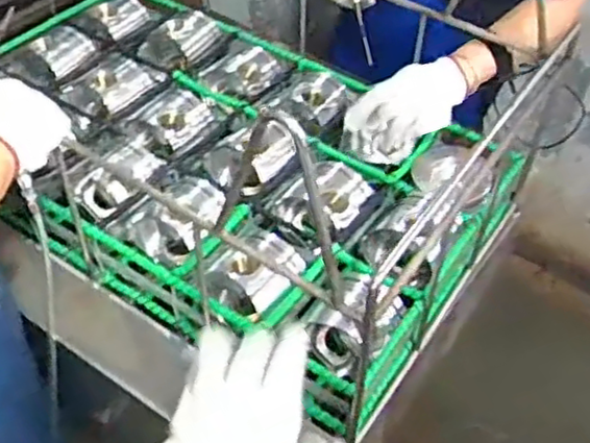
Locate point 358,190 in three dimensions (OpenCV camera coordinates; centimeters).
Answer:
(8.6, -4.2, 93.8)

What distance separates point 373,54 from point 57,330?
2.051 feet

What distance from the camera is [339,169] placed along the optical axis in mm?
944

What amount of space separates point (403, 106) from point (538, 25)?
200 mm

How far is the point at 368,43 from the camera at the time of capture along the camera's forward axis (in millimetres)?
1094

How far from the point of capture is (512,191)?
1058 mm

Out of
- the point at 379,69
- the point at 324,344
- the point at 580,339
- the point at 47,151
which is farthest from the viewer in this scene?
the point at 580,339

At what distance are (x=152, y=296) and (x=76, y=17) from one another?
1.832 ft

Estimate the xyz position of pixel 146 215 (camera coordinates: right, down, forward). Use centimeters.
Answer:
(-19.3, -0.8, 91.7)

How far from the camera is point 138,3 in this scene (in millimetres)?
1228

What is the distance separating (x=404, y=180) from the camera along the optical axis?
964 mm

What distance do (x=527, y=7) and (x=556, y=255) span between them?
1.100 metres

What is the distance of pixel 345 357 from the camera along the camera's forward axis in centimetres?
84.6

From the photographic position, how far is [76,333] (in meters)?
0.862

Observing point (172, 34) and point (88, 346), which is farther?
point (172, 34)

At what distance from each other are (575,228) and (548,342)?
0.342 meters

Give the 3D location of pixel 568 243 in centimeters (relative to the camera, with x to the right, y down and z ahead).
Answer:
(72.0, 5.8, 178.8)

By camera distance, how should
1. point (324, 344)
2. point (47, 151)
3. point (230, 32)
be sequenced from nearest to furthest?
point (47, 151) < point (324, 344) < point (230, 32)

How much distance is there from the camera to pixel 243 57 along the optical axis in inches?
43.38

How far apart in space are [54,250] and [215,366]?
538 millimetres

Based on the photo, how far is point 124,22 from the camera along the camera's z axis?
1.204 metres

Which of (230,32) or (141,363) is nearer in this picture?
(141,363)

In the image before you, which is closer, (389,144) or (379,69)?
(389,144)
